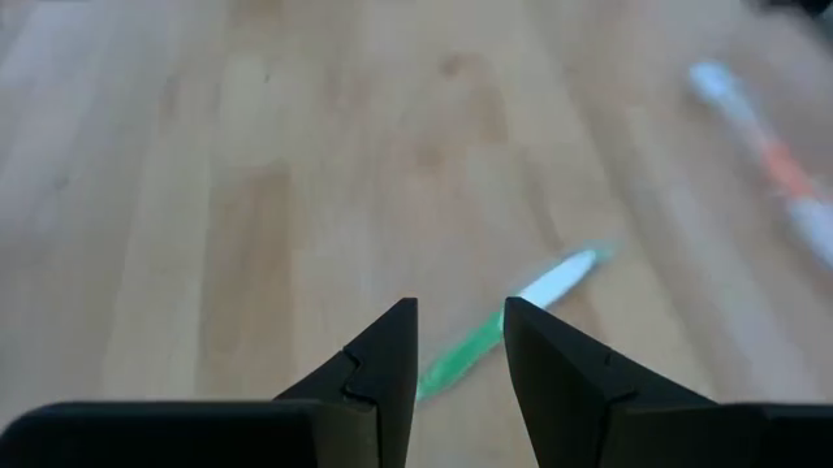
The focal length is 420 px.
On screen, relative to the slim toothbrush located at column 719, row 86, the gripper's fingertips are lower.
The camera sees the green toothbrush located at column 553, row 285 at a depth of 8.1 inches.
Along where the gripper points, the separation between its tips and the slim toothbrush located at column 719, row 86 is 7.5 inches.
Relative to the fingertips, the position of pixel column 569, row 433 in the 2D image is lower.
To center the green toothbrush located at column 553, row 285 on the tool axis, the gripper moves 2.2 inches to the right and 1.5 inches down.
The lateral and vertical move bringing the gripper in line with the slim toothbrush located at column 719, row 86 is 7.2 inches to the right and 2.2 inches up.
